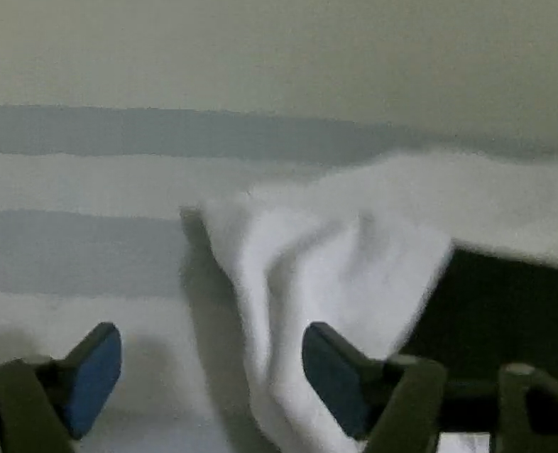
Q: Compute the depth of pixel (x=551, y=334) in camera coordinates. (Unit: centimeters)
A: 23.7cm
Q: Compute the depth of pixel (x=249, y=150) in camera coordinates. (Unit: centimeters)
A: 32.0cm
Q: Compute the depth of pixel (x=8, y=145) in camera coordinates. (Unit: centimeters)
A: 28.1cm
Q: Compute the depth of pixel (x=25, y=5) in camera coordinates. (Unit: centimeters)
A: 28.2cm
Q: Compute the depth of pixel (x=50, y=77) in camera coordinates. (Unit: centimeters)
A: 31.9cm
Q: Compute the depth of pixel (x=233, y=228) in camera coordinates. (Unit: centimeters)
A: 25.5cm
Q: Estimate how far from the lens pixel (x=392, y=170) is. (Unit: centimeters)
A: 31.4cm
